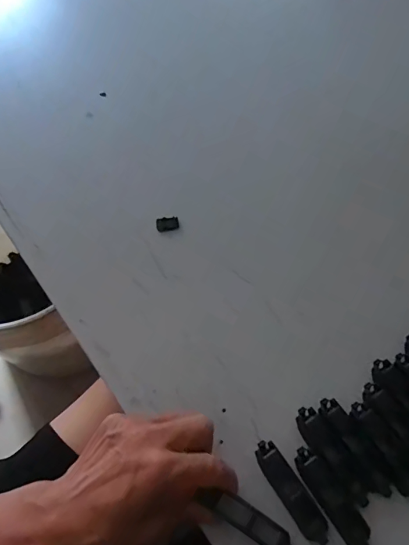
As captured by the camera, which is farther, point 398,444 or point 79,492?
point 398,444

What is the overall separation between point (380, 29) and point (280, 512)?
1.824 feet

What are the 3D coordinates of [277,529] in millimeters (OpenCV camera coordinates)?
(51, 179, 293)

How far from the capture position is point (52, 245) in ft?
1.277

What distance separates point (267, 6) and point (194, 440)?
1.779 feet

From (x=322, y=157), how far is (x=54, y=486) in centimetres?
40.6

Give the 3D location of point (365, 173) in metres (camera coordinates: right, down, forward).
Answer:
(0.178, -0.109, 0.482)

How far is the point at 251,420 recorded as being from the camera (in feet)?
1.092

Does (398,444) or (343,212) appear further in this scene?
(343,212)

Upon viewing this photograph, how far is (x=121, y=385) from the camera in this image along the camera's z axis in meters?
0.338

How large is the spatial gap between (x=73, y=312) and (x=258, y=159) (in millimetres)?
253

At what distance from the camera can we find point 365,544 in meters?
0.293

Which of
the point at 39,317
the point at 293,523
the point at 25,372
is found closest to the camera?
the point at 293,523

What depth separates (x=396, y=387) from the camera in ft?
1.064

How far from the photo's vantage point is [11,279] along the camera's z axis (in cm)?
87.7

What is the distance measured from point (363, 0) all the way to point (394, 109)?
17.1cm

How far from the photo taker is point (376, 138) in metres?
0.484

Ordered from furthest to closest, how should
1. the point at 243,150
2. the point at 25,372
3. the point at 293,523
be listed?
the point at 25,372
the point at 243,150
the point at 293,523

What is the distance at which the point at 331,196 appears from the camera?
473 millimetres

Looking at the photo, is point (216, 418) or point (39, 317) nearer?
point (216, 418)

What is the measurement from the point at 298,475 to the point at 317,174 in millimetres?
311

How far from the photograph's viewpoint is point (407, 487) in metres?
0.308

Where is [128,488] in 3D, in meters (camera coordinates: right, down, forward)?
(-0.044, 0.127, 0.245)
